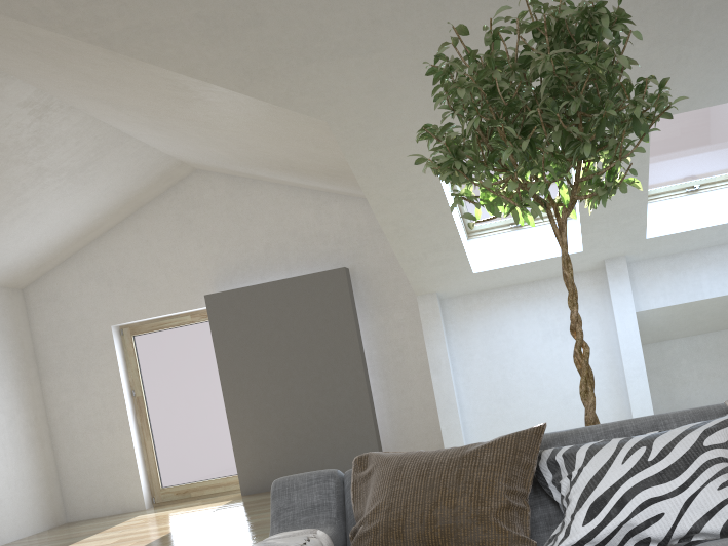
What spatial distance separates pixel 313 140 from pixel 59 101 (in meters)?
2.22

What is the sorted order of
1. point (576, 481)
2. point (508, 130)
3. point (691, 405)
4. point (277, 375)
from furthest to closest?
1. point (277, 375)
2. point (691, 405)
3. point (508, 130)
4. point (576, 481)

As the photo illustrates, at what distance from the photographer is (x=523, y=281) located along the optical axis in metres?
8.93

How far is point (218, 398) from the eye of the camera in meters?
10.7

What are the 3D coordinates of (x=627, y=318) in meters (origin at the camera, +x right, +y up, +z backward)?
(2.52, -0.42, -8.55)

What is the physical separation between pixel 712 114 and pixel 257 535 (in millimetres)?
4901

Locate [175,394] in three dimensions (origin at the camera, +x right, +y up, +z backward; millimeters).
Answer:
(-2198, -1425, -10764)

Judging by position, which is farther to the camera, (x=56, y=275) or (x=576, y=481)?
(x=56, y=275)

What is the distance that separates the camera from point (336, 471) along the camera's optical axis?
8.41 ft

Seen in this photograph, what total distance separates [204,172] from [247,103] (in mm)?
4325

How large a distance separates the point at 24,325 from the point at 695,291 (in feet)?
24.5

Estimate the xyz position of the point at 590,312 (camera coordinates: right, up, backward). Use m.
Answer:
(2.21, -0.38, -8.79)

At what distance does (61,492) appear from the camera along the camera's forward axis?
10735 millimetres

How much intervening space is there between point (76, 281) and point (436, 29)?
652 centimetres

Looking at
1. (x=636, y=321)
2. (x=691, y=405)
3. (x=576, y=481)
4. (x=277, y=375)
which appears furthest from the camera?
(x=277, y=375)

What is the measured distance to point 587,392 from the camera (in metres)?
2.82

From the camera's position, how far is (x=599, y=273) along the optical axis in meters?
8.81

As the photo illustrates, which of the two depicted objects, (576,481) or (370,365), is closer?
(576,481)

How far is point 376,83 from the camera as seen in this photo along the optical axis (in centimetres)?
623

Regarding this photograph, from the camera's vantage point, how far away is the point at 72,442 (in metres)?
10.8

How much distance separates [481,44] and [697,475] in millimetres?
4370

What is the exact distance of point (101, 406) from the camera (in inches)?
422

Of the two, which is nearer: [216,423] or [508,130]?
[508,130]
